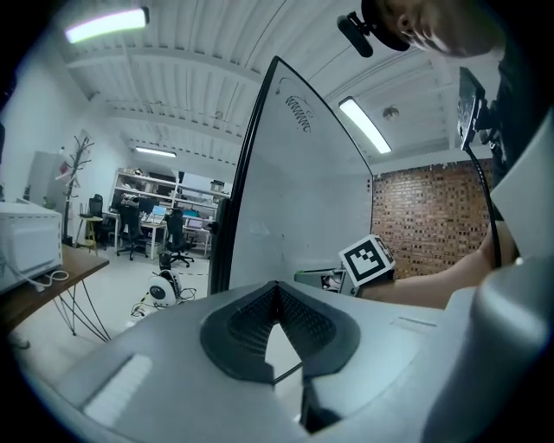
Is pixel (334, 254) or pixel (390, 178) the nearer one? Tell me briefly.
That would be pixel (334, 254).
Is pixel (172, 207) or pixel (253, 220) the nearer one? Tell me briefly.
That would be pixel (253, 220).
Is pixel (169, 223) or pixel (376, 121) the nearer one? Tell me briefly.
That would be pixel (376, 121).
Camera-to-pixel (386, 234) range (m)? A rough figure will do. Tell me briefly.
I'd say 2.0 metres.
